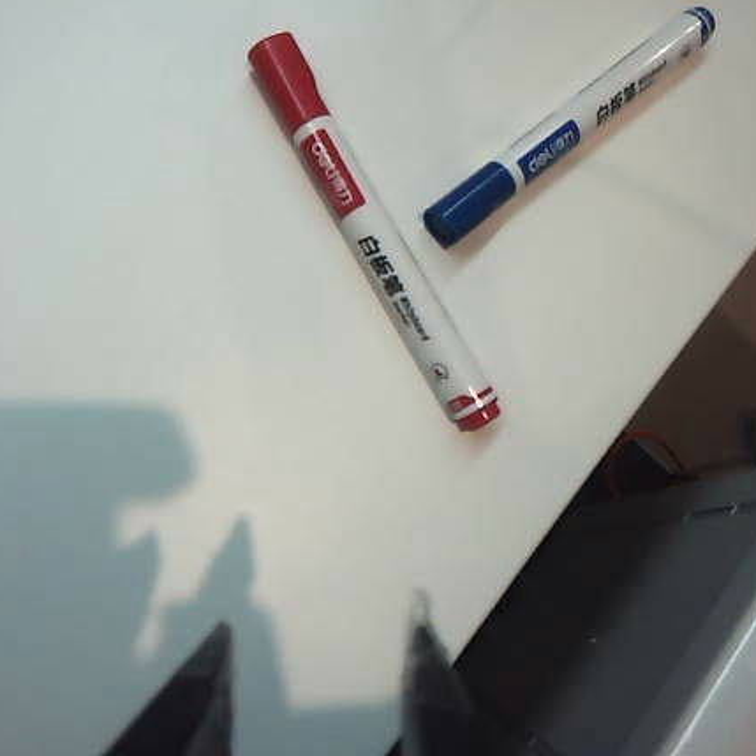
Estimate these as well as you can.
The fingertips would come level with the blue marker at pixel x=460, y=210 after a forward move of 0.187 m.
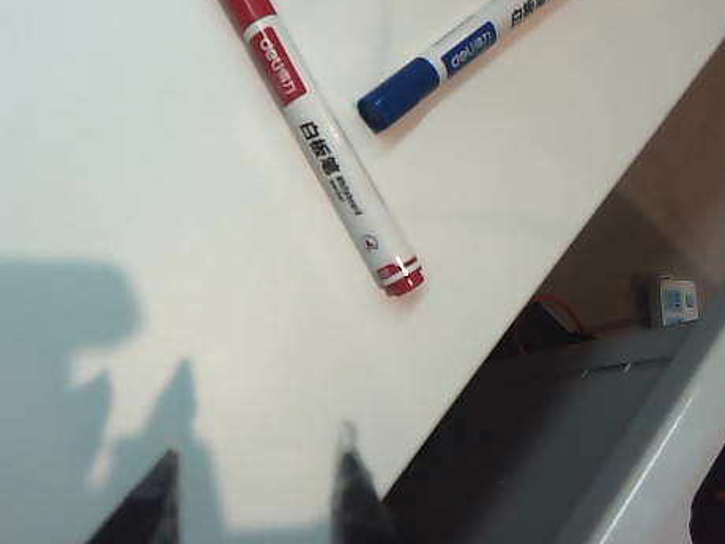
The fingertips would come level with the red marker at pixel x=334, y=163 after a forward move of 0.167 m.
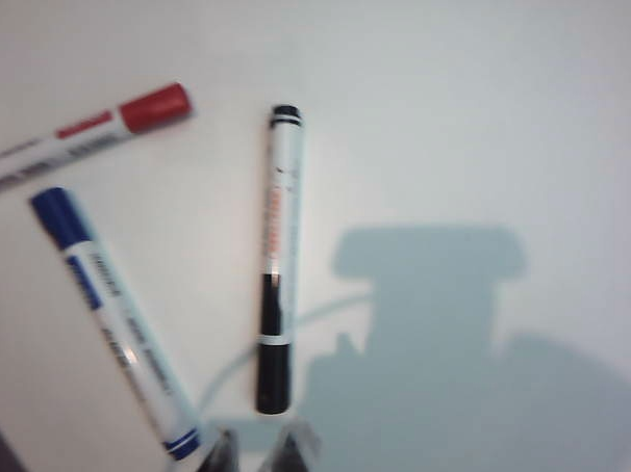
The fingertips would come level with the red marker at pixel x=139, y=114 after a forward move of 0.164 m.
